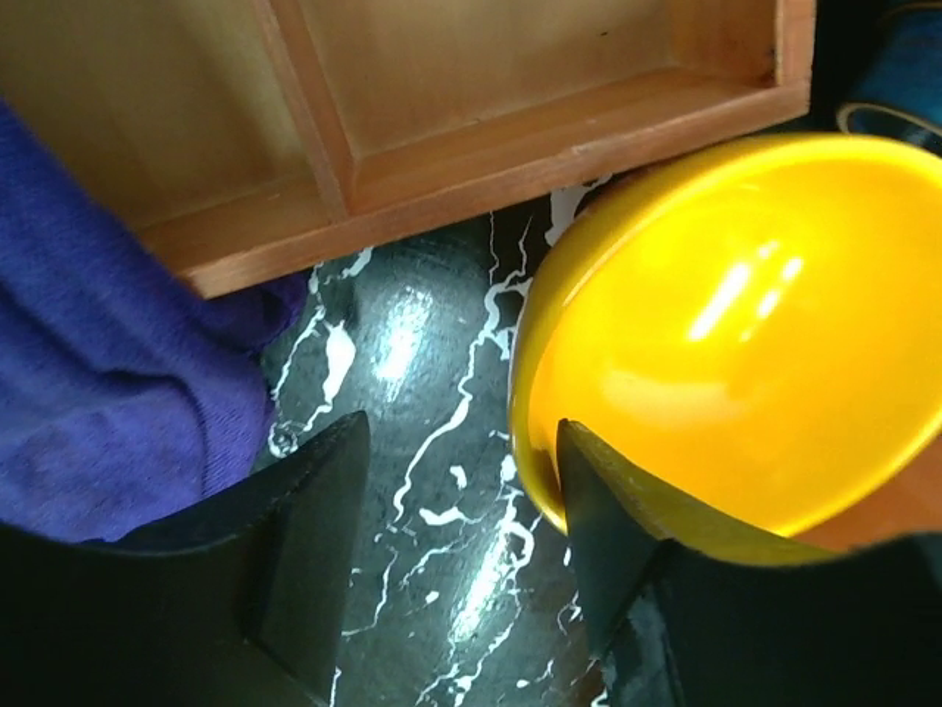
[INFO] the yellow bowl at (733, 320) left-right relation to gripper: right
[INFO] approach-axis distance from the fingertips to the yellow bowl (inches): 1.1
